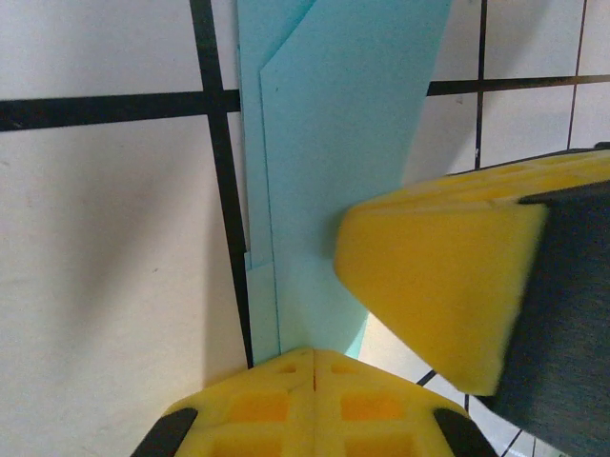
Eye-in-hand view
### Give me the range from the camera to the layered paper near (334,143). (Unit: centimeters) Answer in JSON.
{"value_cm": 8.8}

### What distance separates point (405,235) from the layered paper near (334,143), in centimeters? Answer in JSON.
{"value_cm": 3.0}

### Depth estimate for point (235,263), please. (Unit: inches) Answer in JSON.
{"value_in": 3.0}

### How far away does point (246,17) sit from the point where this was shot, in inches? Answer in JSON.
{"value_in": 2.7}

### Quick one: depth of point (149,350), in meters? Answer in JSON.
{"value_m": 0.068}

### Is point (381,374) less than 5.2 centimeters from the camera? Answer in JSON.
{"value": false}

